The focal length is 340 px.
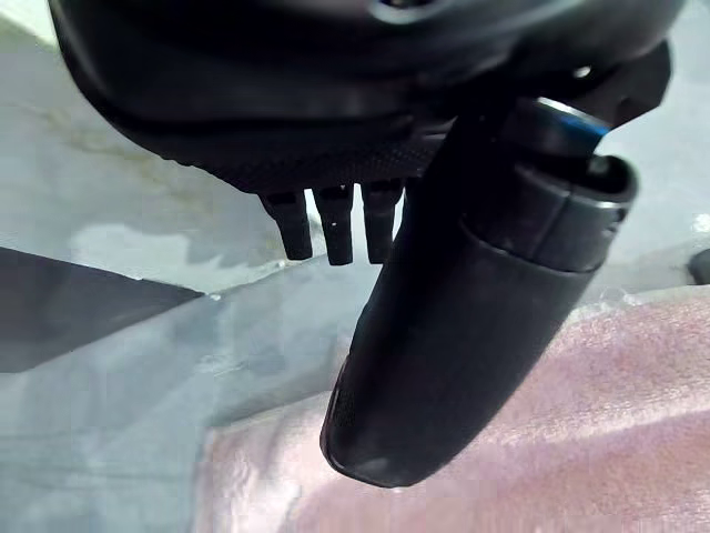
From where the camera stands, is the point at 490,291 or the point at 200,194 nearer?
the point at 490,291

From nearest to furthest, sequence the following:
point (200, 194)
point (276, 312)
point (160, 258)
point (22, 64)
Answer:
point (22, 64), point (200, 194), point (160, 258), point (276, 312)

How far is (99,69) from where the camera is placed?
4.7cm

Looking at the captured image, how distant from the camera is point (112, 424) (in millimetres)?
375

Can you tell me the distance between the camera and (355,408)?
0.233ft

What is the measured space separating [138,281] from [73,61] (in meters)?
0.29

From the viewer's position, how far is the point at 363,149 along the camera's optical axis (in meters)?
0.06

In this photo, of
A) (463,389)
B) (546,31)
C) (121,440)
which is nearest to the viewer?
(546,31)

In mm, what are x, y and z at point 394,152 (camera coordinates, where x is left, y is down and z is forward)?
(-5, -25, 65)

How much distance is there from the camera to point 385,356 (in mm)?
64

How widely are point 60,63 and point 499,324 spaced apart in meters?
0.16

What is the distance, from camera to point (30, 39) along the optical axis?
10.6 cm

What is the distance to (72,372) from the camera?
43.2 cm

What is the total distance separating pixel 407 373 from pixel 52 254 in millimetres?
274

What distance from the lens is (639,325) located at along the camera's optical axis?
0.19 meters

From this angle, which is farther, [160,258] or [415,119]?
[160,258]

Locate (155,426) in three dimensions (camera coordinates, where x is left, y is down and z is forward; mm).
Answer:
(220, 151, 344)

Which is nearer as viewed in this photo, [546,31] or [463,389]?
[546,31]

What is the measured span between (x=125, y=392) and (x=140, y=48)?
1.453 feet

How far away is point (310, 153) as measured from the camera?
6.5cm

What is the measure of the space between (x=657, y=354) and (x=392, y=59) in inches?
8.36

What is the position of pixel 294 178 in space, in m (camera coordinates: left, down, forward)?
(0.017, -0.022, 0.074)

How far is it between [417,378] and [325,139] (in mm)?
46
